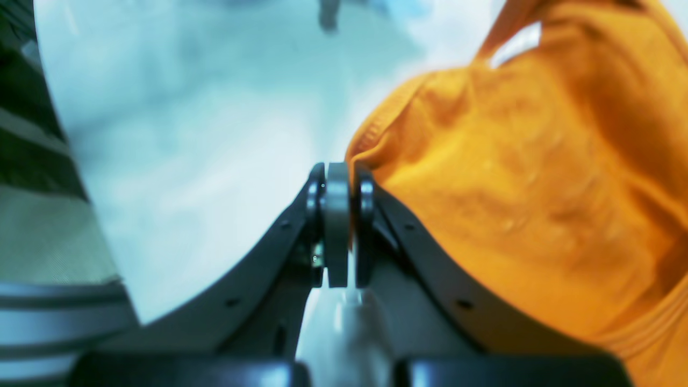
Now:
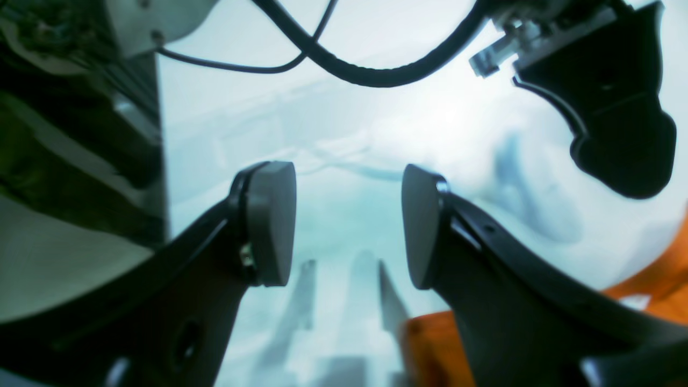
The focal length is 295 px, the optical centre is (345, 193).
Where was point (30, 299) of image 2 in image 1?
[21, 267]
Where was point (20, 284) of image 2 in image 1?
[6, 256]
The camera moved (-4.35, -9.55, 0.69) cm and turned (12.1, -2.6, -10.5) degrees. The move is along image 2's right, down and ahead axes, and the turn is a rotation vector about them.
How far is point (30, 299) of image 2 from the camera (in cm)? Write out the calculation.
Match in image 1: (21, 267)
Lens distortion: too large to triangulate
Depth by eye: about 94.1 cm
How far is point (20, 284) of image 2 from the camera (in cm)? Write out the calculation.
Match in image 1: (6, 256)
Lens distortion: too large to triangulate
Depth by eye: about 96.4 cm
